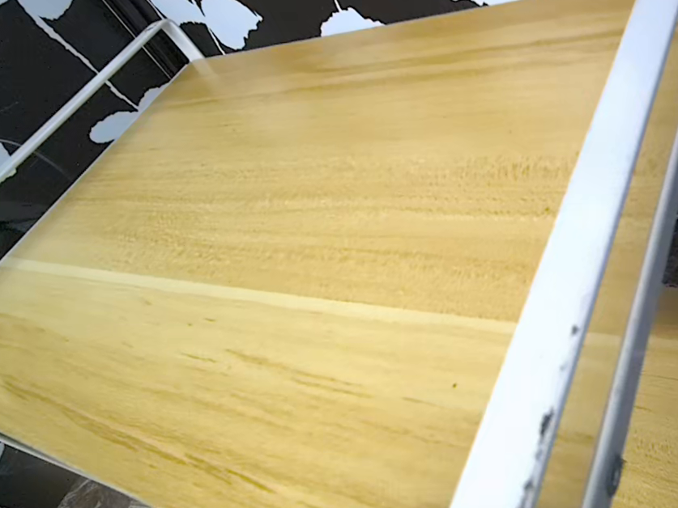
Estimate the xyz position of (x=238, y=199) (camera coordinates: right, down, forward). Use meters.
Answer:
(-0.034, -0.018, 0.222)

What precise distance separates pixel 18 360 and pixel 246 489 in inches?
5.28

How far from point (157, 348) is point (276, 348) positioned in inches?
1.91

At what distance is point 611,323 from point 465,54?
12.9cm

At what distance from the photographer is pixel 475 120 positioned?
0.561 feet

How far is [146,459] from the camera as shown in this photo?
0.16 meters

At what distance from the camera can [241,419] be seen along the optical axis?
0.487 feet

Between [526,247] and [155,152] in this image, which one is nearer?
[526,247]

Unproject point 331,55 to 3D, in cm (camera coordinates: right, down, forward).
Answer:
(0.0, -8.4, 26.1)

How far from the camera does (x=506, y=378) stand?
0.08 metres

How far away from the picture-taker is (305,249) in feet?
0.58

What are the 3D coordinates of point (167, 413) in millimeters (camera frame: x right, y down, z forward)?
(-44, 41, 166)

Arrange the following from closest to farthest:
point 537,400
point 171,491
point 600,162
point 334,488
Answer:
point 537,400 → point 600,162 → point 334,488 → point 171,491

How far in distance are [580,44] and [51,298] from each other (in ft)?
0.71

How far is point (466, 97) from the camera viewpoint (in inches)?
7.15

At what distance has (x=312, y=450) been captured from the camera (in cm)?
12.9

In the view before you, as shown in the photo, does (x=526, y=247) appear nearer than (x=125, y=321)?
Yes

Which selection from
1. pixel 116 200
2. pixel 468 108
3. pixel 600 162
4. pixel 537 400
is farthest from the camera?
pixel 116 200

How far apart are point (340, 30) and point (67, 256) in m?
0.41

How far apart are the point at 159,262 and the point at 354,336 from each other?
0.340 feet

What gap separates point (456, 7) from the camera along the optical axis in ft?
1.58

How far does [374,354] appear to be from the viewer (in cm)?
13.5

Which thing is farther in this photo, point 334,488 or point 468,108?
point 468,108
